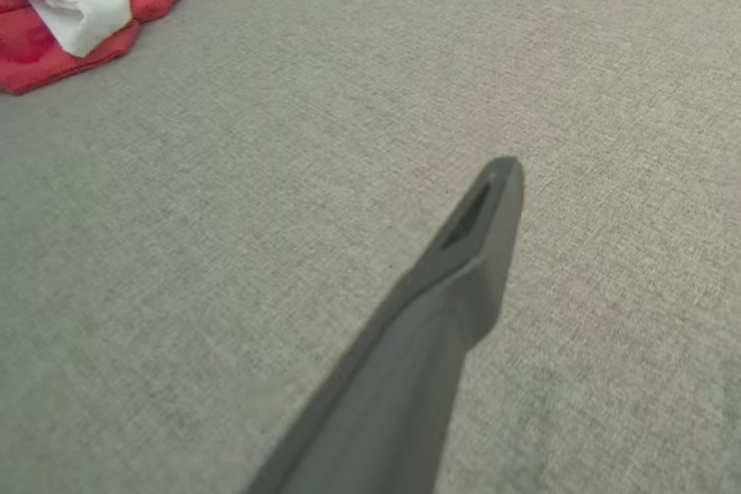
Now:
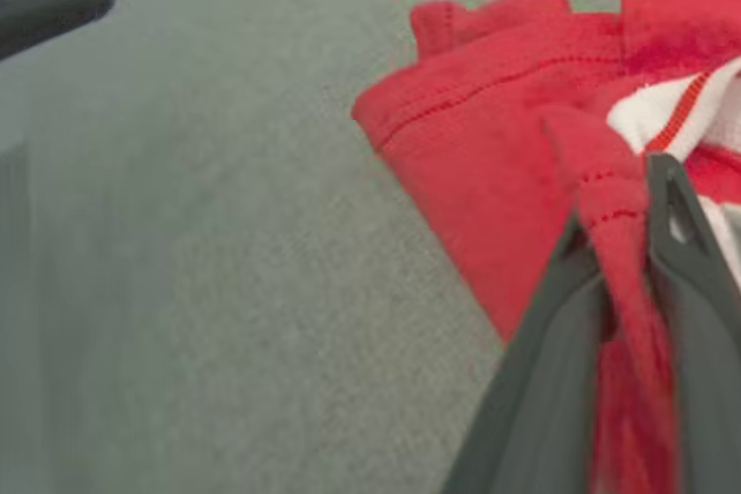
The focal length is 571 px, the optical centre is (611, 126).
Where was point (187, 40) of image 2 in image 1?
out of view
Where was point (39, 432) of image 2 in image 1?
out of view
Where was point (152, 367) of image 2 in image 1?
out of view
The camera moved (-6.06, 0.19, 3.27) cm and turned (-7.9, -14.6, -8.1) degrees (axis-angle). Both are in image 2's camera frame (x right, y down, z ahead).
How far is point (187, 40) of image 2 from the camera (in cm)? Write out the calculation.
Same point in image 1: out of view, so can't triangulate
Depth by eye: about 26.7 cm
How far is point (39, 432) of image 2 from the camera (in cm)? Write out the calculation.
Same point in image 1: out of view, so can't triangulate
Depth by eye: about 16.1 cm
